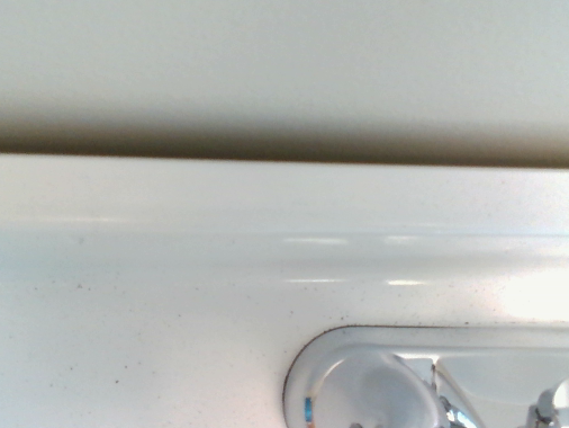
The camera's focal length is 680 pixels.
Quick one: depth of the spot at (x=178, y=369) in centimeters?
About 22 centimetres
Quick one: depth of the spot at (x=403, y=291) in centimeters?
About 22 centimetres
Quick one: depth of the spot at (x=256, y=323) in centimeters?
About 22 centimetres
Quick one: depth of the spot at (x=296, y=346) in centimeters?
About 22 centimetres
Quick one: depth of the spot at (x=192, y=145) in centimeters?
About 21 centimetres
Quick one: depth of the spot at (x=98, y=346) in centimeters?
About 21 centimetres
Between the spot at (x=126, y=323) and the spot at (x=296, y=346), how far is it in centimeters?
About 5 centimetres
